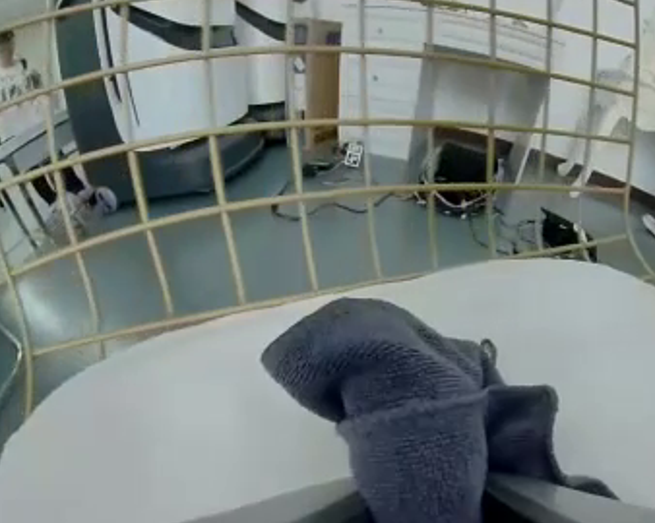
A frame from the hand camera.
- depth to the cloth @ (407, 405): 6.4 centimetres
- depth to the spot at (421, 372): 6.7 centimetres
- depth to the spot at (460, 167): 130.2 centimetres
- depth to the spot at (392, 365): 7.0 centimetres
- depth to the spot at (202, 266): 100.0 centimetres
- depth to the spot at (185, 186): 128.4 centimetres
